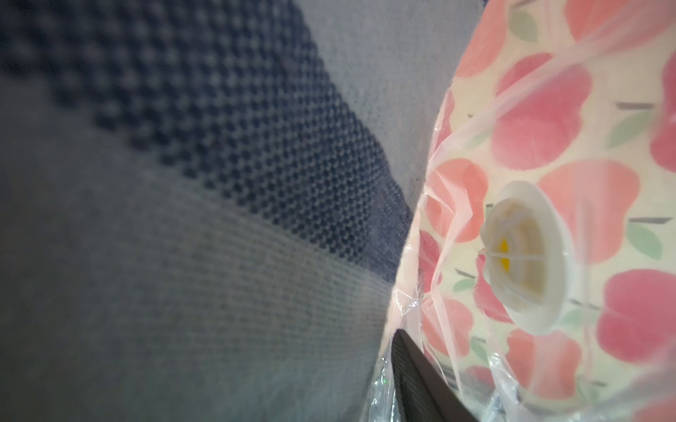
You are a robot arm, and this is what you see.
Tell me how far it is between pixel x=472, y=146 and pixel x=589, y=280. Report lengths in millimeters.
314 mm.
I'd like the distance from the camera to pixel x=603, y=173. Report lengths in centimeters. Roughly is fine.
39 cm.
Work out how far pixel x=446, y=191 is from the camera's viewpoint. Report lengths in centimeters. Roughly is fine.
54 cm.
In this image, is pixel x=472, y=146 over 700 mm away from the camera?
No.
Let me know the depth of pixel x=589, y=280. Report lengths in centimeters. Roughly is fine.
44 cm.
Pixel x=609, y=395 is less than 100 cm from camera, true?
Yes.
